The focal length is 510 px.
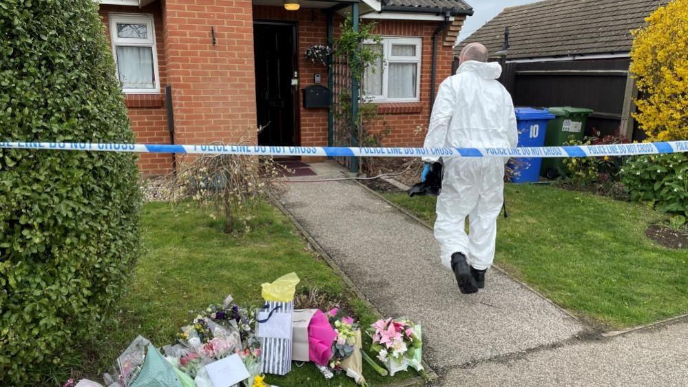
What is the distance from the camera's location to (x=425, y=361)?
3229 millimetres

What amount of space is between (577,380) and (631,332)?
0.86 meters

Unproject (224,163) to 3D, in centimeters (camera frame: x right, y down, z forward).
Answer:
(-118, -30, 501)

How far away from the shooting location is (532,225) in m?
6.01

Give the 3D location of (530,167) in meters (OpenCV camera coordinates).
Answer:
(3.07, -0.42, 8.31)

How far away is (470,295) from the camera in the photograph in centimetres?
415

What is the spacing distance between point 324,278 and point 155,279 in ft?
4.60

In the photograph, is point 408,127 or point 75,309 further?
point 408,127

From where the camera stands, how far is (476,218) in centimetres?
406

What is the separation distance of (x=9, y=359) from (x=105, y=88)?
140cm

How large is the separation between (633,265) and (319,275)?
9.91ft

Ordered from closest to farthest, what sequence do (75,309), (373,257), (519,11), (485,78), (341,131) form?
(75,309) → (485,78) → (373,257) → (341,131) → (519,11)

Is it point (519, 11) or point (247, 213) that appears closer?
point (247, 213)

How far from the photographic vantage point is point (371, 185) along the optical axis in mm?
7840

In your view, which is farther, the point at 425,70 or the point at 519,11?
the point at 519,11

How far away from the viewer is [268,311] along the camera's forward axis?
3062 millimetres

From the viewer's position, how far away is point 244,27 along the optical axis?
7238mm

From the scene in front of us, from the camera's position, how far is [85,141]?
8.07 ft

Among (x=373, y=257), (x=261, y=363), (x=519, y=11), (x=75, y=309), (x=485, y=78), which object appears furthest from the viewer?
(x=519, y=11)

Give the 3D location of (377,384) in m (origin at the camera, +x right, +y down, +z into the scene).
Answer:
(0.20, 1.12, 2.97)

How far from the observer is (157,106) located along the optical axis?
26.6ft

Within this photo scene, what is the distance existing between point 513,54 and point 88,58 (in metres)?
12.0

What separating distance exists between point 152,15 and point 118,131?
5.88 m
